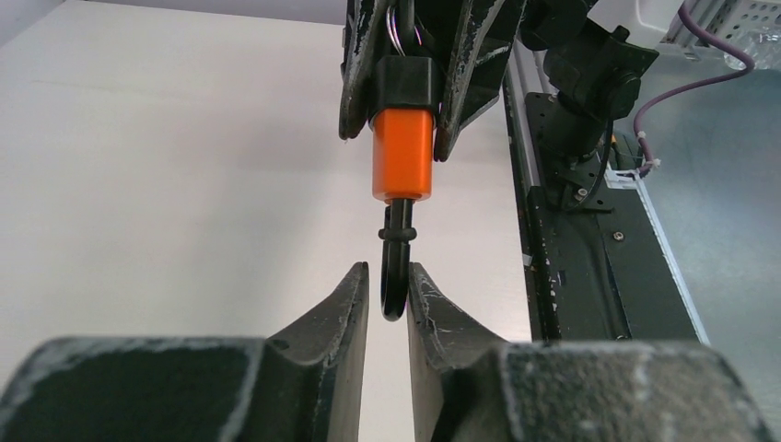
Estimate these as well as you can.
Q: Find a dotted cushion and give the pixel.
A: No dotted cushion in view, so I can't say.
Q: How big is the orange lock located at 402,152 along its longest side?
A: 27 millimeters
